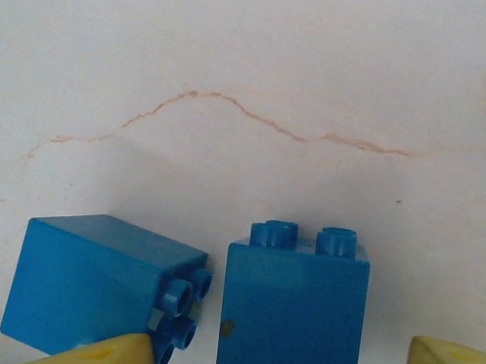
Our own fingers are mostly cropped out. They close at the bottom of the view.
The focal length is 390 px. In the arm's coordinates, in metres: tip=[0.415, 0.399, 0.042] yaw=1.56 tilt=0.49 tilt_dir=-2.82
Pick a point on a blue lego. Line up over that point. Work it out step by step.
Blue lego: pixel (295, 292)
Spot straight below the gripper: (281, 353)
Offset right in the image ≈ 0.004 m
Offset up in the image ≈ 0.017 m
Image right, in the arm's axes = (cos(yaw), sin(yaw)) = (cos(1.56), sin(1.56)) = (0.011, 1.000)
Image up, in the arm's axes = (-sin(yaw), cos(yaw)) = (-1.000, 0.011)
Move = offset right × image right + offset up × image up = 0.004 × (0.011, 1.000) + 0.017 × (-1.000, 0.011) = (-0.017, 0.004) m
Goal = tip + move = (0.415, 0.399) + (-0.017, 0.004) = (0.398, 0.403) m
Length of the move = √((-0.017)² + 0.004²) = 0.017 m
Already lined up (within 0.02 m)? 0.017 < 0.02, so yes
